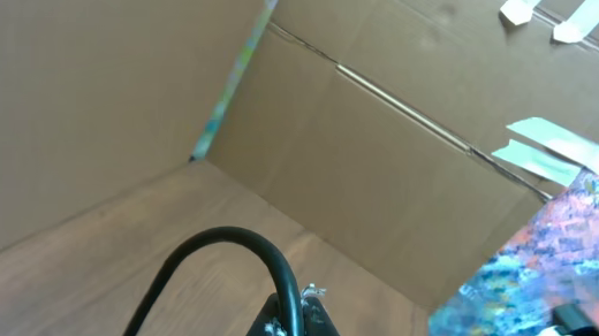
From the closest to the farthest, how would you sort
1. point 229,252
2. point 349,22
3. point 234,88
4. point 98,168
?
point 98,168
point 229,252
point 349,22
point 234,88

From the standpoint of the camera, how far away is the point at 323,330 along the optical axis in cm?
7.0

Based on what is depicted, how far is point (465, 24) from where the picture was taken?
836 millimetres

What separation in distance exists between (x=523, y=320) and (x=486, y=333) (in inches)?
4.09

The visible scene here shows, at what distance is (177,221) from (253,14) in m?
0.54

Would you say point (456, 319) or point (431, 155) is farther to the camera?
point (456, 319)

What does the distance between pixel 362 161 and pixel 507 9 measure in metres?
0.47

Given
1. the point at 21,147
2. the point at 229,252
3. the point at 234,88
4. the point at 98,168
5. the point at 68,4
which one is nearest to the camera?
the point at 68,4

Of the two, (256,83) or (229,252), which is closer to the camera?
(229,252)

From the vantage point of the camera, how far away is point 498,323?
102.1 centimetres

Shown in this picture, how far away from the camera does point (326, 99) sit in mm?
988

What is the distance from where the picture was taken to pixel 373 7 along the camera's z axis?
89.0cm

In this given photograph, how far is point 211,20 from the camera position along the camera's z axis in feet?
2.58

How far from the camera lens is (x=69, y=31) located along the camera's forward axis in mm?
500

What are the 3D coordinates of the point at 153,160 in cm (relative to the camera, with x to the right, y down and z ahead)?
(-35.0, -1.8, 89.8)

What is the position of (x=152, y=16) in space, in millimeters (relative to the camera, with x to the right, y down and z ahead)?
(-244, -252, 627)

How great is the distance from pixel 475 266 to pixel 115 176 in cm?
91.2

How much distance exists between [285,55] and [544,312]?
0.97 meters

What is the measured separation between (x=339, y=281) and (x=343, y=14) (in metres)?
0.67

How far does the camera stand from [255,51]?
1.01 metres

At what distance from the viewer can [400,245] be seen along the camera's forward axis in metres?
1.03

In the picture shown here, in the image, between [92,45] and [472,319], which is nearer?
[92,45]

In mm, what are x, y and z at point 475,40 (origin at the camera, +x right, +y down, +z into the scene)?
(391, -283, 839)
